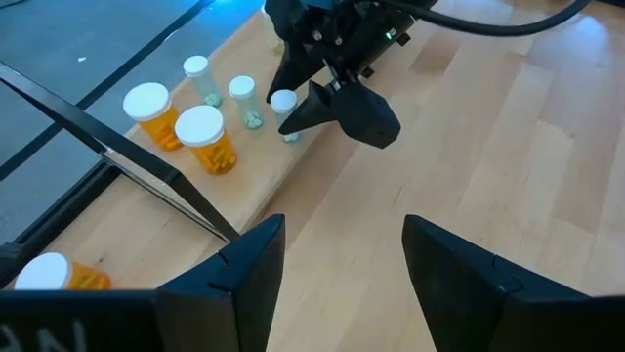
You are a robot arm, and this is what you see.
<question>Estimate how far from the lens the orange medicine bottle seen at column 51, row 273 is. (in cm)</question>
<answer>approx. 28.0cm</answer>
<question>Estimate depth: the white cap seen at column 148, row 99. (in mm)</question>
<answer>approx. 316mm</answer>
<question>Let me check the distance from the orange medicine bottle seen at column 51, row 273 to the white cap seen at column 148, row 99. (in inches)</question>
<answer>approx. 7.2in</answer>
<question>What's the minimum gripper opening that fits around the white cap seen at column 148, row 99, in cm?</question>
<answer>approx. 4.6cm</answer>
